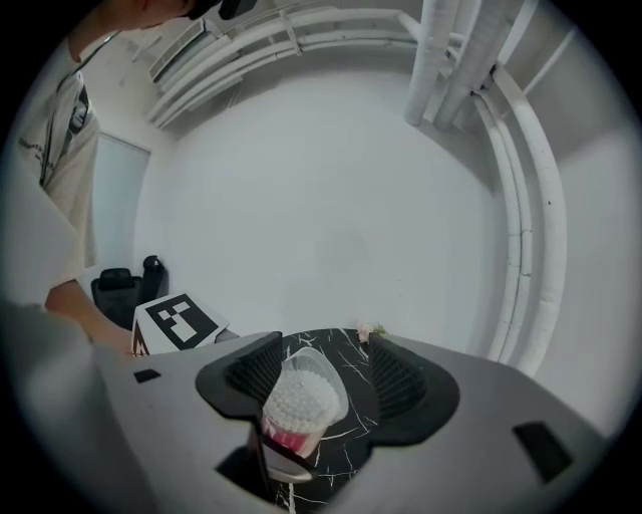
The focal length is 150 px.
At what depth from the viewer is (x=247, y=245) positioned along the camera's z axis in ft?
3.02

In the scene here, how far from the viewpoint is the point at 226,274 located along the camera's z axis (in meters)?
0.95

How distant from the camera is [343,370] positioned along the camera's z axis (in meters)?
0.49

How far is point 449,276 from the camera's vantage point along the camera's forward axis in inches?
28.06

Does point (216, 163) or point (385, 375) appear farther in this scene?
point (216, 163)

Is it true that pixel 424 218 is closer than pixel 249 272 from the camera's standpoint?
Yes

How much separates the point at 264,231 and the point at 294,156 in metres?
0.53

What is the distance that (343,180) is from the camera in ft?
2.66

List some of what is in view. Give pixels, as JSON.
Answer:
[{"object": "container", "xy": [296, 411]}]

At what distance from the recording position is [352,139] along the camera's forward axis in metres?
0.80

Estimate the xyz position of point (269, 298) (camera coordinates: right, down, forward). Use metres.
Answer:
(-0.330, 0.250, 0.897)

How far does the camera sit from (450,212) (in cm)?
70.4

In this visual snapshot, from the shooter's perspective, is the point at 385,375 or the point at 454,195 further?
the point at 454,195

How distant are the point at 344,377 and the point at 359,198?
84.5 centimetres

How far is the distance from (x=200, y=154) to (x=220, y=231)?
83.0cm

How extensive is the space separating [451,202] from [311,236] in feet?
2.82

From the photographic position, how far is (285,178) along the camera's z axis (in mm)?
871

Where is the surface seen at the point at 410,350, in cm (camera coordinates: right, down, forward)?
(4.6, 4.9, 6.6)
